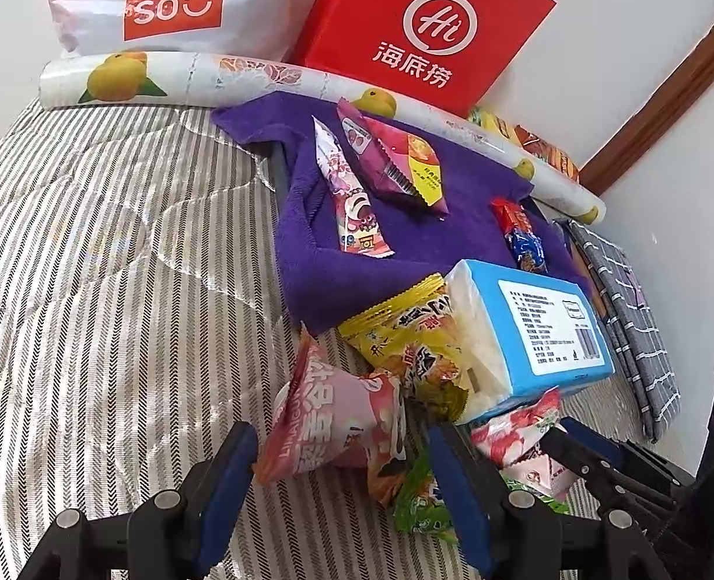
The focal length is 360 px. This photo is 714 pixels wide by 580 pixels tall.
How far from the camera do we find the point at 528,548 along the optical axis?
52mm

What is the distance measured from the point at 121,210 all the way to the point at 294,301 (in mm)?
135

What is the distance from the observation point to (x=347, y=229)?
9.41 inches

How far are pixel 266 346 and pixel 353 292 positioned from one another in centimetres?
5.7

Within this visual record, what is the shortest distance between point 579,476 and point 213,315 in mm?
234

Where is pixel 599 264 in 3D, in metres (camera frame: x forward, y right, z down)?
(0.418, 0.339, -0.048)

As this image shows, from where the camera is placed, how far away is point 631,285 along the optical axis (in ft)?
1.652

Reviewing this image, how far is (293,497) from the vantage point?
0.143 m

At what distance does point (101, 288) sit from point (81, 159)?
5.12 inches

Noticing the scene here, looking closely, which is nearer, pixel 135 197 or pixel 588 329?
pixel 135 197

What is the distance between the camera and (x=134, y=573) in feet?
0.132

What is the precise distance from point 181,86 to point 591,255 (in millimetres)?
530

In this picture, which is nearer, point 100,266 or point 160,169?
point 100,266

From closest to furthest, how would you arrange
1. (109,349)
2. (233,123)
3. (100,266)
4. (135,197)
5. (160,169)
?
(109,349) < (100,266) < (135,197) < (160,169) < (233,123)

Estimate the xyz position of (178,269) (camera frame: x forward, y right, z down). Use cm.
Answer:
(19.1, -10.4, -1.5)

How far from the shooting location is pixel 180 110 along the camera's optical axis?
0.919 ft

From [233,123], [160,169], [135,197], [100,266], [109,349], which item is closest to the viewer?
[109,349]

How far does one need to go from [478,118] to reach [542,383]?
16.84 inches

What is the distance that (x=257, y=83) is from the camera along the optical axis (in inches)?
10.92

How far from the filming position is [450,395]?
16.7 cm

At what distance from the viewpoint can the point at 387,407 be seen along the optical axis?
134mm

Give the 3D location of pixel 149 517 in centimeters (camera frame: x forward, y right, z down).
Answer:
(5.6, -4.5, 4.8)

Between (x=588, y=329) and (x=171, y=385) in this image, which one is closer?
(x=171, y=385)
